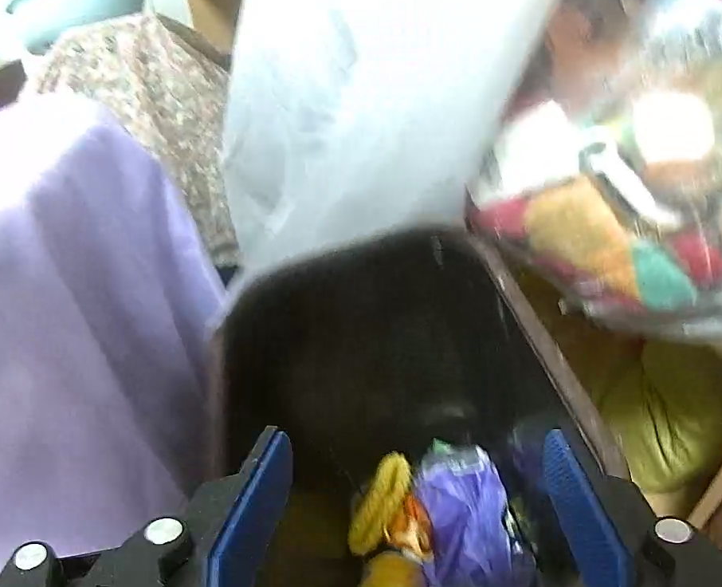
[request] I'd like to know which is nearer the camera: the spot at (90, 141) or the spot at (350, 459).
[reply] The spot at (90, 141)
[request] I'd like to know which is nearer the camera: the spot at (214, 184) or the spot at (591, 109).
[reply] The spot at (591, 109)
[request] I'd like to know which is nearer the camera: the spot at (290, 414) or the spot at (257, 332).
[reply] The spot at (257, 332)
